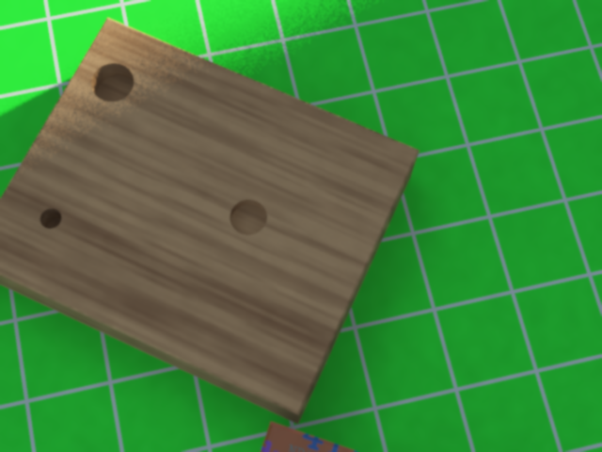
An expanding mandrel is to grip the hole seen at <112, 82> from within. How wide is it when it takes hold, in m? 0.011
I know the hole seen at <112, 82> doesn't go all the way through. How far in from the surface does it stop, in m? 0.007
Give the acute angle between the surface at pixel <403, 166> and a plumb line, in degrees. 90
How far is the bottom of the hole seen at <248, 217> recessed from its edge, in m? 0.004
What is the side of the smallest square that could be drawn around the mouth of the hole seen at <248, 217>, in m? 0.009
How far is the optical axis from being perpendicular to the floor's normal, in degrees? 72
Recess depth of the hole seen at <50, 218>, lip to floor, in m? 0.008
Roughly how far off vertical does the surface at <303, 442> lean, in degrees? 89
